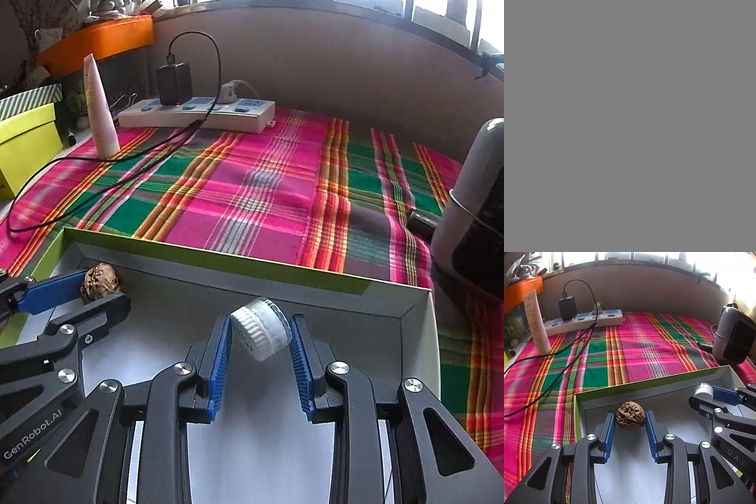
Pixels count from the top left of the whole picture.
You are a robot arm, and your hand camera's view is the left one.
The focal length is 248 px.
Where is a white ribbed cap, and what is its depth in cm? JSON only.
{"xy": [261, 333], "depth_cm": 10.1}
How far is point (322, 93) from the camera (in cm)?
37.1
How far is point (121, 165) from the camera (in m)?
0.250
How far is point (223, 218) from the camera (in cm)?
18.9
